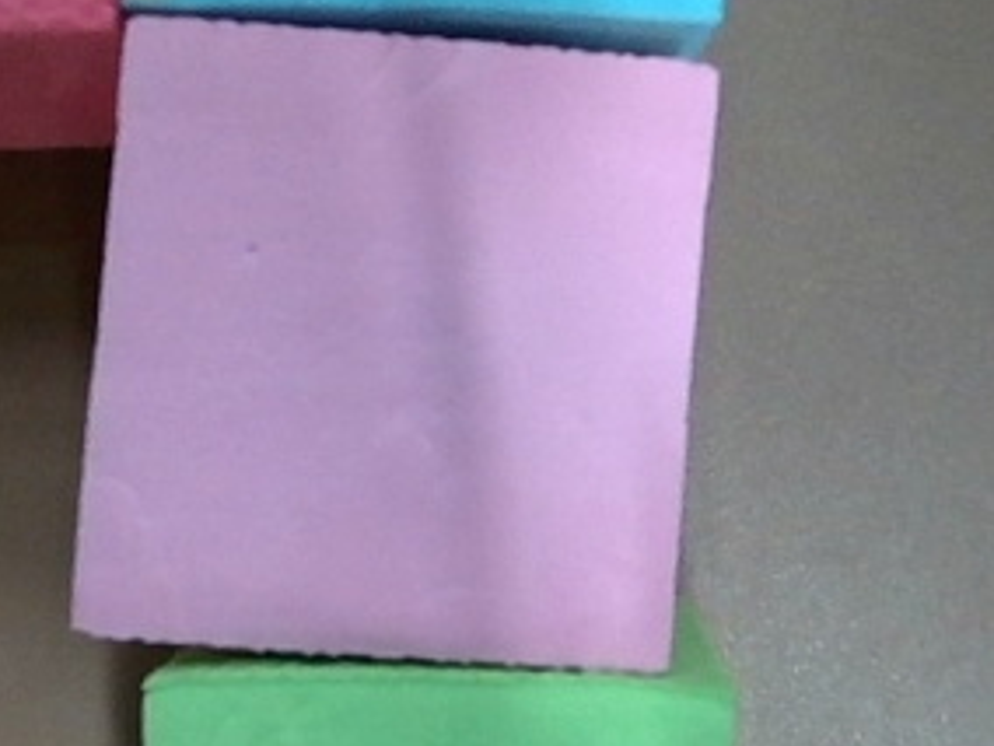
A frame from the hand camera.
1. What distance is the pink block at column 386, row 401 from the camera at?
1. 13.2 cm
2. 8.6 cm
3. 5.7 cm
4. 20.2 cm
1. 13.2 cm
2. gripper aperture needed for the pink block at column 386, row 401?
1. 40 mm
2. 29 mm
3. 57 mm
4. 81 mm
3. 57 mm
